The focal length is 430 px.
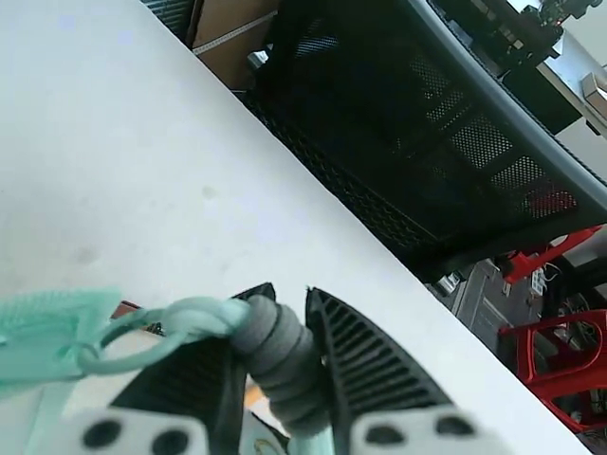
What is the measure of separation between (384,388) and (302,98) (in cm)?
64.8

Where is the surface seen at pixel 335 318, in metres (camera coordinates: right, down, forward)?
(0.006, 0.024, 0.111)

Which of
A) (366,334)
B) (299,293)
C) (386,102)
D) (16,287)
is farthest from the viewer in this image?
(386,102)

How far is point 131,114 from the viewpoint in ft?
1.400

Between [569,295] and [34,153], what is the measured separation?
2.434m

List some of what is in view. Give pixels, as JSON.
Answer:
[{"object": "black mesh chair", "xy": [408, 142]}]

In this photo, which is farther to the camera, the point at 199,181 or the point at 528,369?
the point at 528,369

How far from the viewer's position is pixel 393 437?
2.96 inches

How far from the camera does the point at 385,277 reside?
1.634ft

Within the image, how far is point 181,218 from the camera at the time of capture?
0.393 meters

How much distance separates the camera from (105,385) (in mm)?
304

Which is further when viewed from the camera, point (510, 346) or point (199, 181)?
point (510, 346)

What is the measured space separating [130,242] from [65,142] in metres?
0.106

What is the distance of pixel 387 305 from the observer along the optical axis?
475mm

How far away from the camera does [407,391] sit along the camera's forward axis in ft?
0.288

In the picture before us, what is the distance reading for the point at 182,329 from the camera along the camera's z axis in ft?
0.331

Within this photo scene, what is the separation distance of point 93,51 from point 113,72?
3.1 cm

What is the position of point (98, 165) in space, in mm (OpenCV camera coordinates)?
(-188, -55, 376)
